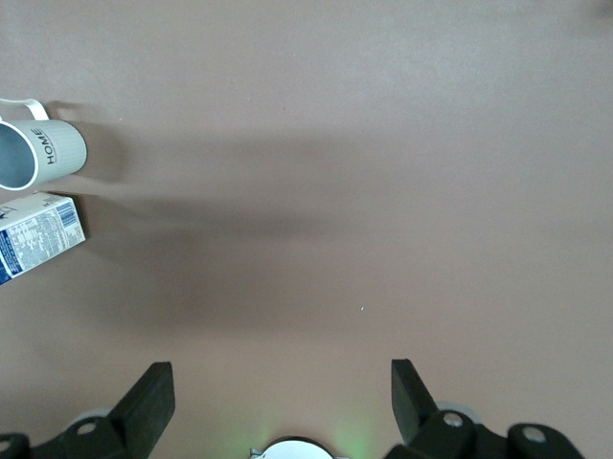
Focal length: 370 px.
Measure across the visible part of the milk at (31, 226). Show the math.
Physical size: about 9.5 cm
Endpoints: (22, 198), (43, 262)
Size in pixels = sqrt((43 - 22)^2 + (262 - 198)^2) = 67 px
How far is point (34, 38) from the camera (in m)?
0.483
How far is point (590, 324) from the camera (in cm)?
53.8
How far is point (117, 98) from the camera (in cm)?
49.8
